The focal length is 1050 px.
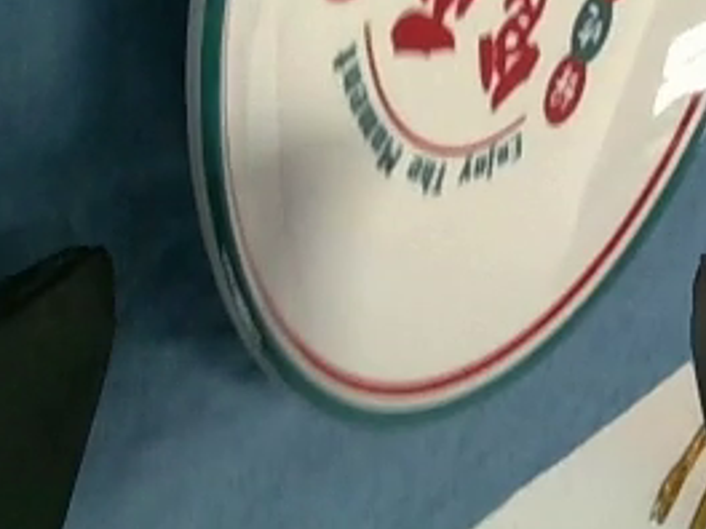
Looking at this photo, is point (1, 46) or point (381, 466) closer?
point (1, 46)

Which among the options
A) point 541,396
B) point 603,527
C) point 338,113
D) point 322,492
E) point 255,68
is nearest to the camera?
point 255,68

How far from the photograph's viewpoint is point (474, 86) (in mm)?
221

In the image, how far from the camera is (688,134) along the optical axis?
28.6 cm

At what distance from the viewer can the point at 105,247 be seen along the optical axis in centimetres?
15.2

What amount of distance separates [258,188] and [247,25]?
0.03 m

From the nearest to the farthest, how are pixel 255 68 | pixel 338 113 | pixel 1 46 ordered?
1. pixel 1 46
2. pixel 255 68
3. pixel 338 113

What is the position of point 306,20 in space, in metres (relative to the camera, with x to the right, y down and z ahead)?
(-0.008, -0.041, 0.175)

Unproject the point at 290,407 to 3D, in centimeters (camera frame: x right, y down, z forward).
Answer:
(-1.3, 2.9, 22.3)

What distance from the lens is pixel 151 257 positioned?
0.17 metres

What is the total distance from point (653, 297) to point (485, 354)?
0.15 metres

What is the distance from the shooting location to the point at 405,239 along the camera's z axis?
0.22 meters

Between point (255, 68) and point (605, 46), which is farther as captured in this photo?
point (605, 46)

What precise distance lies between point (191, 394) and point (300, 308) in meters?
0.03

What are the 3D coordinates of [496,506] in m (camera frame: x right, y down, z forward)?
(0.045, 0.075, 0.333)

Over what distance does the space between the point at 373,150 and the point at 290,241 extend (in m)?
0.03

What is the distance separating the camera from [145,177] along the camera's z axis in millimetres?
165

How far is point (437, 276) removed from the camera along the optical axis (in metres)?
0.24

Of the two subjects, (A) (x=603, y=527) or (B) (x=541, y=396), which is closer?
(B) (x=541, y=396)

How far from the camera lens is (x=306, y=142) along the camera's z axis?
0.623ft

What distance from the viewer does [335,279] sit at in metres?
0.20

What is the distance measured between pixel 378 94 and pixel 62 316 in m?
0.08

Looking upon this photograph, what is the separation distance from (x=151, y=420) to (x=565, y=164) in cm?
12.8
